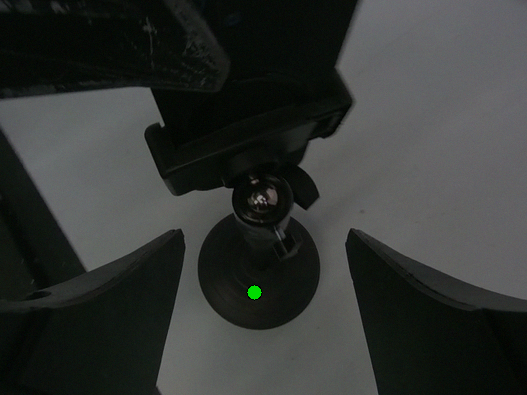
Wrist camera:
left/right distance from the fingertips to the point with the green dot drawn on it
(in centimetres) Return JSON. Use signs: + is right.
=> {"right_cm": -1.0}
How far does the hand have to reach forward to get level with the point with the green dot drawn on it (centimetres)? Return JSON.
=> {"result_cm": 3.7}
